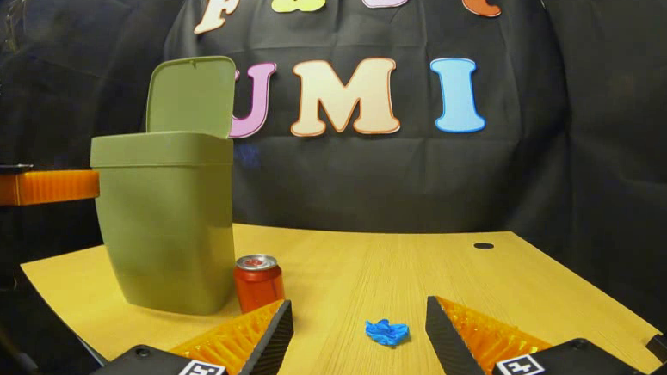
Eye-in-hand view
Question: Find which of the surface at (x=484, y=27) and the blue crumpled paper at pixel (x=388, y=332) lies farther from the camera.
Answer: surface at (x=484, y=27)

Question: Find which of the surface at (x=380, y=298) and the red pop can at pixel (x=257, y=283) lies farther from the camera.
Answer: surface at (x=380, y=298)

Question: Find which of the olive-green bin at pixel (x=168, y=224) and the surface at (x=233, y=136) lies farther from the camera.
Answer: surface at (x=233, y=136)

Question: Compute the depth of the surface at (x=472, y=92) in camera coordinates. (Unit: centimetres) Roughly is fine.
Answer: 77

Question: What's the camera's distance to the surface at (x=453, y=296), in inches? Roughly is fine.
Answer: 15

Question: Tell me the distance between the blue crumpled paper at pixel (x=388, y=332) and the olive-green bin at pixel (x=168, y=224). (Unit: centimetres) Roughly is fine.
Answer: 31

